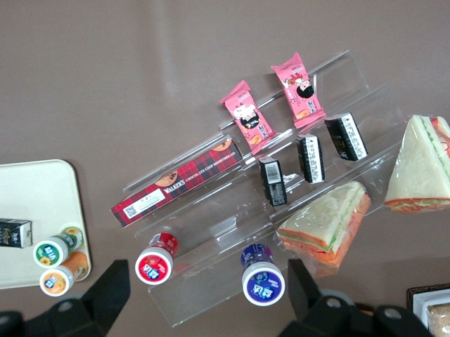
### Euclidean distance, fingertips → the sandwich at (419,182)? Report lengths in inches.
13.0 in

